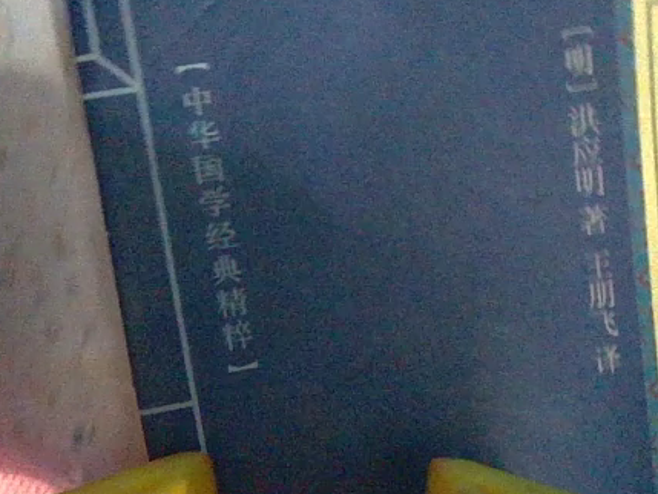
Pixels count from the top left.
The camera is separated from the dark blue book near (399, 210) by 94 millimeters.
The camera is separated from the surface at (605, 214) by 98 millimeters.
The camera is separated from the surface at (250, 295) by 91 millimeters.
